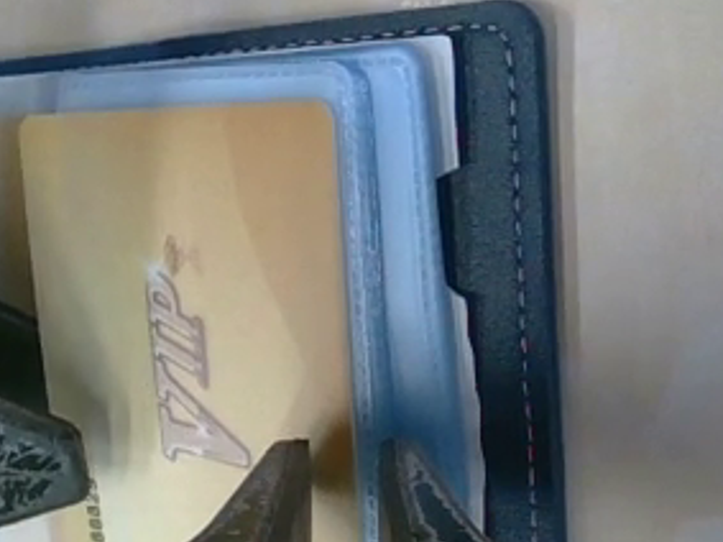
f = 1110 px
In camera coordinates, pixel (639, 103) has a depth of 13.0 centimetres.
In this image, the depth of pixel (57, 394) is roughly 17.2 centimetres.
Of pixel (228, 430) and pixel (708, 297), the one in front from the camera's view is pixel (708, 297).
The distance from pixel (496, 354) to pixel (708, 297) is 2.8 centimetres.
The direct distance between pixel (57, 394) and pixel (341, 418) works out to 5.0 centimetres.
